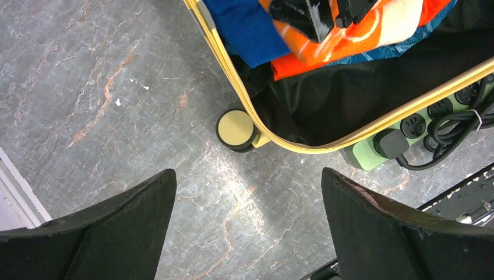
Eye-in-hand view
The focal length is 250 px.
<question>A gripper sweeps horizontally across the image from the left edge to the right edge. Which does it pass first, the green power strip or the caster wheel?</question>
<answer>The caster wheel</answer>
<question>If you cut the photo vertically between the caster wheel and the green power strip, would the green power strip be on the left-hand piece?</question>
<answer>No</answer>
